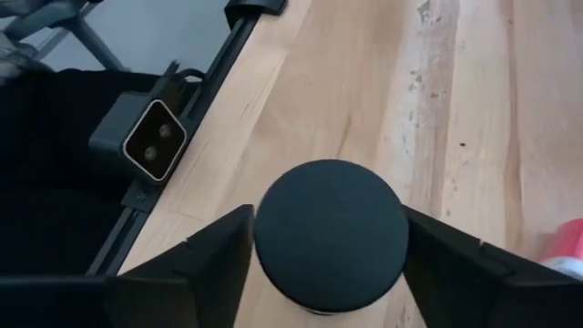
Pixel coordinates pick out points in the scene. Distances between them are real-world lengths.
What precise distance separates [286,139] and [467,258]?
160 mm

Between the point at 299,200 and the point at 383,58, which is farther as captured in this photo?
the point at 383,58

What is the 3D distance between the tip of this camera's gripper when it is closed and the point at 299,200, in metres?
0.026

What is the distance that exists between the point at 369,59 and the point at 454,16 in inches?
3.59

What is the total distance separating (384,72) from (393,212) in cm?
18.2

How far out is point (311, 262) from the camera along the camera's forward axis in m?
0.079

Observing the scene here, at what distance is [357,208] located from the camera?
0.085 metres

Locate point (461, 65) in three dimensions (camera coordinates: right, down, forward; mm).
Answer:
(133, -79, 233)

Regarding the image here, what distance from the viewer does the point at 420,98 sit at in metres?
0.221

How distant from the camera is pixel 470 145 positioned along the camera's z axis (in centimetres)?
19.9

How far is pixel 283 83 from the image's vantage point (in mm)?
241

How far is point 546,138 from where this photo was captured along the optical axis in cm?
19.6

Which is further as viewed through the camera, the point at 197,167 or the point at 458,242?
the point at 197,167

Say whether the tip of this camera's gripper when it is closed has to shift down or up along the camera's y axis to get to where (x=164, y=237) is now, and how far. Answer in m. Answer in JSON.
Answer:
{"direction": "down", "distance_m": 0.028}

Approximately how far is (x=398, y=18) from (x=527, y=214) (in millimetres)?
190

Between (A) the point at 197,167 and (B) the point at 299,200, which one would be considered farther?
(A) the point at 197,167

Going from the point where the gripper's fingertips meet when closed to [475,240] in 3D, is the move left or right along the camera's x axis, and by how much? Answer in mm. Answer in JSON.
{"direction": "right", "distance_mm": 36}

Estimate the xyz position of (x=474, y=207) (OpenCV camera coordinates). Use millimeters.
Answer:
(110, 26, 179)

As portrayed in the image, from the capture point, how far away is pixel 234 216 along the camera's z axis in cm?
9.4

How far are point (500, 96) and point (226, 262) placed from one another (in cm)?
23.1

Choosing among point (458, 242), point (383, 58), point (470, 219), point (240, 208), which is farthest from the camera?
point (383, 58)

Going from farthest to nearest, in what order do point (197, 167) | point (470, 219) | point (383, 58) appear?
point (383, 58) → point (197, 167) → point (470, 219)

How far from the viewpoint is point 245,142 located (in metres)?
0.217

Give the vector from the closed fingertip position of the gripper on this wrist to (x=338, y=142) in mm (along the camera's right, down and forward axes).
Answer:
(21, -34, 101)

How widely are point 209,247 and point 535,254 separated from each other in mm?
183

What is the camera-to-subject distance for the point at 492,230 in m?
0.172

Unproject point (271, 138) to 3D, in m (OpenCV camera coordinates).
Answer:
(-0.016, -0.019, 0.217)
